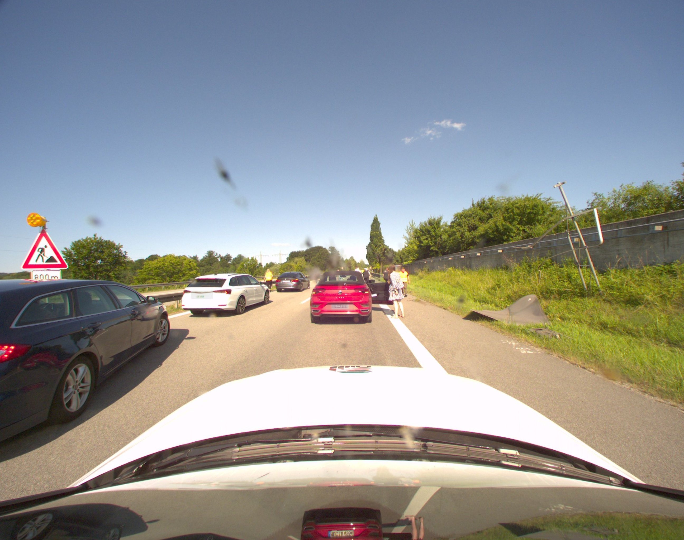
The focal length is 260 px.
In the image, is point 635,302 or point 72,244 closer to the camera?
point 635,302

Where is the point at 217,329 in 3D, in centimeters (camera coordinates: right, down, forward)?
(-341, 159, 673)

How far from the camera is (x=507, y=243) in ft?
46.6

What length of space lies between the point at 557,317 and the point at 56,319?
1053cm

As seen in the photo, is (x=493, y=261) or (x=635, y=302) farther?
(x=493, y=261)

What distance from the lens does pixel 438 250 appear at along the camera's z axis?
28690mm

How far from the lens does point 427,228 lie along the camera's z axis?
29.4m

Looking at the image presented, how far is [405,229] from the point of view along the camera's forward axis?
43708 mm

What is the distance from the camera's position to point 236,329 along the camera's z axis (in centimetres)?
683

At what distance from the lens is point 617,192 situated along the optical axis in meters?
9.19

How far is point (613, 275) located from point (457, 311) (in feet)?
14.8

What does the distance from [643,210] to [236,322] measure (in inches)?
543

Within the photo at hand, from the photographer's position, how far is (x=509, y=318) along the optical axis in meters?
7.65

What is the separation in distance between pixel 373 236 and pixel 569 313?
57.4m

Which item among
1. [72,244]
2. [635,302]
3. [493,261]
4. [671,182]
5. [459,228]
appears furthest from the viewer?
[72,244]

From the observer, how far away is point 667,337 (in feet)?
16.7

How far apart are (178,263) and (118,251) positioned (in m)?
9.64

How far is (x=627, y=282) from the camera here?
6.86 meters

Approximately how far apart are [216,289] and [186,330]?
1884mm

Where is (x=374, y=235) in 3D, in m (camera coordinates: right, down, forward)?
(6.98, -8.11, 63.89)

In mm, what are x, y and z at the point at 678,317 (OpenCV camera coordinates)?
(6928, 1015, 5344)

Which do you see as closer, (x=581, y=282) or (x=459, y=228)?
(x=581, y=282)

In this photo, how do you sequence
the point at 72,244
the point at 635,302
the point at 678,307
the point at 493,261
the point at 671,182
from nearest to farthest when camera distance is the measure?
the point at 678,307
the point at 635,302
the point at 671,182
the point at 493,261
the point at 72,244
